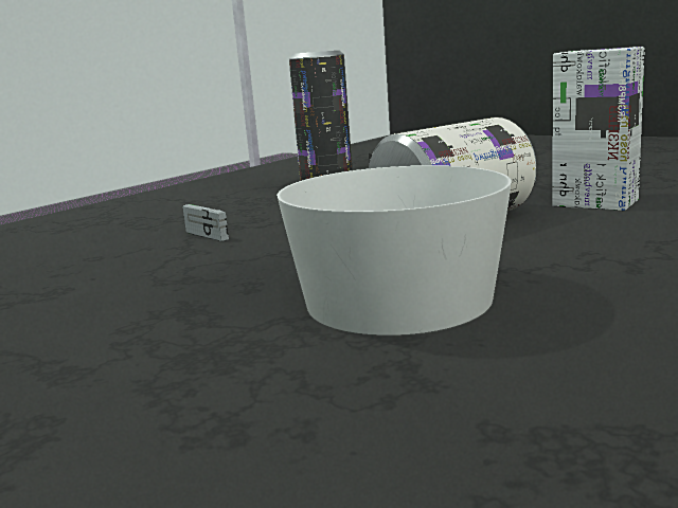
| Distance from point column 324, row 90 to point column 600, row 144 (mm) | 256 |
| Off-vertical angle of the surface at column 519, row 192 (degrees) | 26 |
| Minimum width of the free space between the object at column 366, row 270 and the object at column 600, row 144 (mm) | 177 |
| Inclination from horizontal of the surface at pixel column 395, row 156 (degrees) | 90 |
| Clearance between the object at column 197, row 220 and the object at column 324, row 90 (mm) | 150 |
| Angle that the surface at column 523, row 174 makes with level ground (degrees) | 87 |
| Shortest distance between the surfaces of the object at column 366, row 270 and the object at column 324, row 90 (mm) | 255 |
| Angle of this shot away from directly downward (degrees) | 74 |
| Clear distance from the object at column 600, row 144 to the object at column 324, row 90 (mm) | 208 |
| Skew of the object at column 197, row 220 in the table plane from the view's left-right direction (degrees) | 48 |
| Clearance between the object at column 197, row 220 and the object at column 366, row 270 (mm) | 143 |
